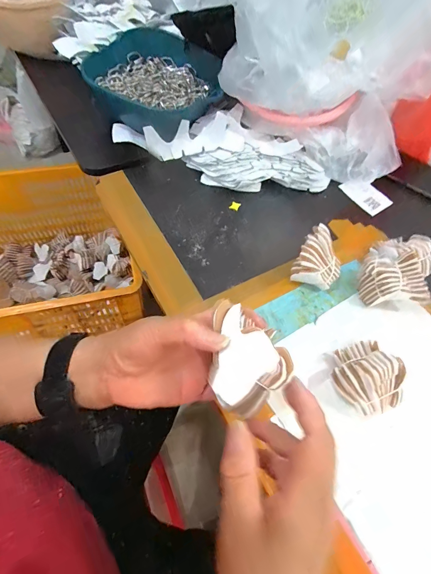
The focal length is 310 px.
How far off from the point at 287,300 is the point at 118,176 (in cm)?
32.8

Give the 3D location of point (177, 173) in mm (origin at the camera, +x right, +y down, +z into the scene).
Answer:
(-65, -192, 522)

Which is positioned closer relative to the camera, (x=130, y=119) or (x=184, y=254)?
(x=184, y=254)

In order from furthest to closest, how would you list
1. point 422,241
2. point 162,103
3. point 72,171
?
point 72,171 > point 162,103 > point 422,241

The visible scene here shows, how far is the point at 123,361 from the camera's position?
0.246m

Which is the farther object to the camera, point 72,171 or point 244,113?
point 72,171

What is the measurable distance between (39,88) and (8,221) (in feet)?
1.369

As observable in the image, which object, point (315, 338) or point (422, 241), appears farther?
point (422, 241)

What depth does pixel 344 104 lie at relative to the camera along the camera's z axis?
51.7 cm

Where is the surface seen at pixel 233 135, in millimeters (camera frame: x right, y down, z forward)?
(30, -256, 522)

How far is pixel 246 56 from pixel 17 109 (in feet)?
4.418

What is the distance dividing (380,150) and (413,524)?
516mm

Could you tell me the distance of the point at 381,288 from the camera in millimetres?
396

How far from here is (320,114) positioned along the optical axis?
0.511 metres

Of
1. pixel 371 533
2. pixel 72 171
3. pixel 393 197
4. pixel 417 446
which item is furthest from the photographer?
pixel 72 171

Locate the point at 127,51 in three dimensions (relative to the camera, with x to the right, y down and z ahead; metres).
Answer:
(-0.158, -0.426, 0.556)

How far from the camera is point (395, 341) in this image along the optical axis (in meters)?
0.411

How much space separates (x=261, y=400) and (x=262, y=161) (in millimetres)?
411

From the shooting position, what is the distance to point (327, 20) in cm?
50.9

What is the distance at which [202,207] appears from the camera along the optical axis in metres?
0.492

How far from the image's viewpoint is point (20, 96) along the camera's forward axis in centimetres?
129.9

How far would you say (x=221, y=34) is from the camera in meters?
0.517

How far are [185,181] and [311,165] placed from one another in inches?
8.69
